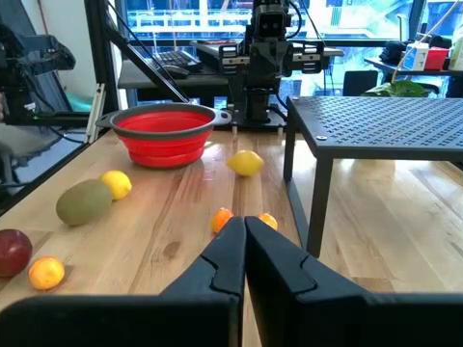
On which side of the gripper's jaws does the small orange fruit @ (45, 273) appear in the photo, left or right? left
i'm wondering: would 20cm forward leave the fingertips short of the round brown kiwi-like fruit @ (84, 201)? Yes.
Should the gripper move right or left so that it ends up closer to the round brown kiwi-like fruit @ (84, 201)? left
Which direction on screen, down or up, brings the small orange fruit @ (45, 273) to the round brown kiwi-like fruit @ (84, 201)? up
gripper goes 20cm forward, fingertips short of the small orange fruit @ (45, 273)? No.
